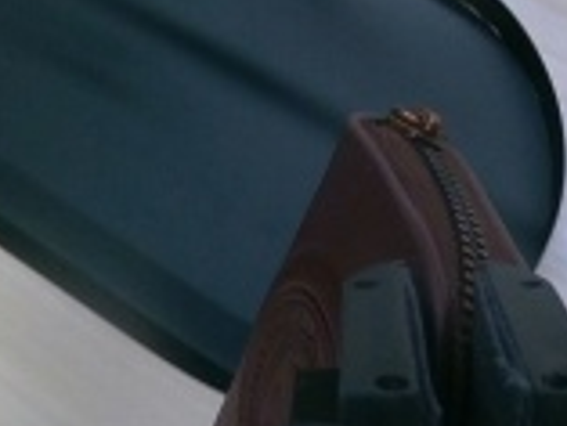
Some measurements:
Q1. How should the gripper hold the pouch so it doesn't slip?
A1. Pinch it firmly from both sides.

Q2. Compared with pixel (27,413), is the zipper at pixel (456,229) closer to the camera? Answer in JSON.
A2. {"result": true}

Q3. How far away does pixel (27,45) sit from the point where this was shot, in mm? Answer in JSON.
A3. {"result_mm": 311}

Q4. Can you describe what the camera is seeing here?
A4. A brownish-red pouch with a zip along its top edge sits between the two dark gripper fingers at the bottom of the view. Behind it is a large dark blue, tray-like surface with a rounded end and a dark rim. The surface around that is pale, and the picture is dim and a bit blurry.

Q5. Find the distance between pixel (178,106) and the camera. [mm] Answer in JSON.
A5. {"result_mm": 290}

Q6. Could you estimate how far pixel (81,254) is from the camera, in mm? Answer in JSON.
A6. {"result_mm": 293}

